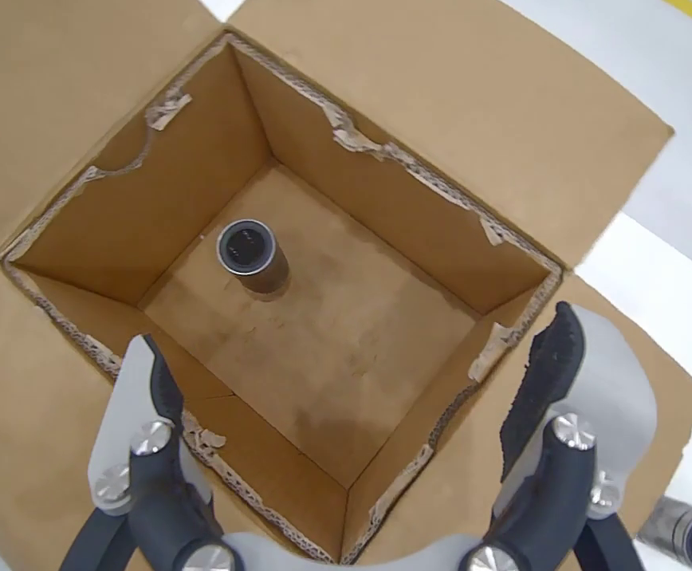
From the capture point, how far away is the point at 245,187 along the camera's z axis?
0.428 metres

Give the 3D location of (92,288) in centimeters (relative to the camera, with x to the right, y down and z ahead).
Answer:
(-22.1, 0.3, 33.5)

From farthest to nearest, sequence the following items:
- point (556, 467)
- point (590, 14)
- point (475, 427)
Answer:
point (590, 14)
point (475, 427)
point (556, 467)

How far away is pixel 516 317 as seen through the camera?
240mm

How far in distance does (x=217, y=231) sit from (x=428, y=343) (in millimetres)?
251

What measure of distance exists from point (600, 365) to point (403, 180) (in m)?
0.220

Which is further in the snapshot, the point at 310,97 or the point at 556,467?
the point at 310,97

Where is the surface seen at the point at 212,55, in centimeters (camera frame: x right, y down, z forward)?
(-10.0, -17.0, 29.2)

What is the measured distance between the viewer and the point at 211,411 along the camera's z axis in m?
0.285

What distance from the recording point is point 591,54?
126.0 centimetres

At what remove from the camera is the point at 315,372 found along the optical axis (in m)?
0.373

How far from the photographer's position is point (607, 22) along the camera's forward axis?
129.6 centimetres

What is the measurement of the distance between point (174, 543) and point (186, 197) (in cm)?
34.9

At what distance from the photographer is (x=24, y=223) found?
26.0cm

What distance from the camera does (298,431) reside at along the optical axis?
35.8 centimetres

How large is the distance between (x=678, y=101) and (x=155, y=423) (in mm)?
1745

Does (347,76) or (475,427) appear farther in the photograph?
(347,76)

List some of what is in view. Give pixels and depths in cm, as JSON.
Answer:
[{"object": "box", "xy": [31, 68], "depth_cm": 25.0}, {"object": "cylinder", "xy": [690, 532], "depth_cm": 26.0}]
